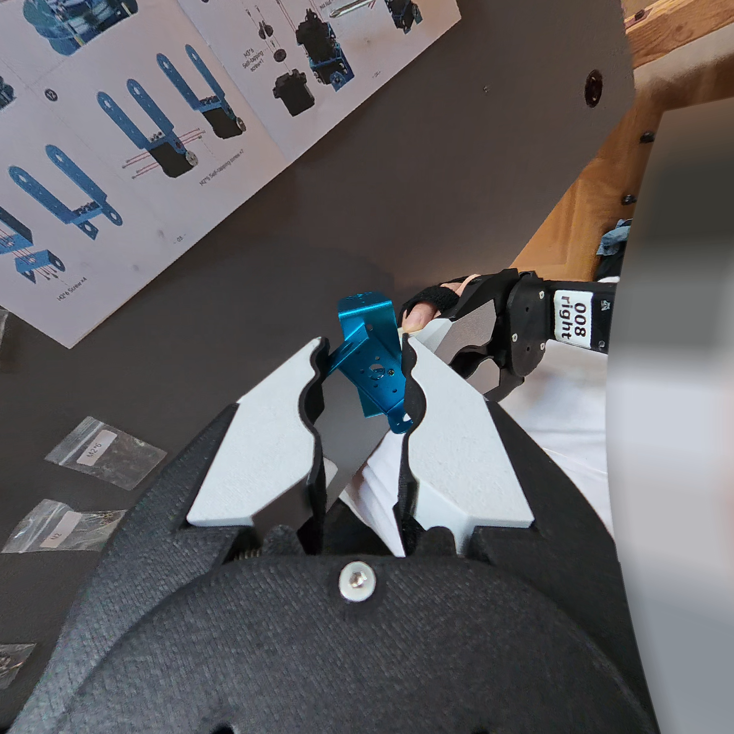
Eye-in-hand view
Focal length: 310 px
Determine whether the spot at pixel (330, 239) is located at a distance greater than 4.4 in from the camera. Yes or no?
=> Yes
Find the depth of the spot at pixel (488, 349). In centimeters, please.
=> About 23 cm
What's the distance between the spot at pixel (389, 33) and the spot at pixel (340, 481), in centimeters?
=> About 42 cm
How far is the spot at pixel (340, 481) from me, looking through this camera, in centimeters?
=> About 35 cm
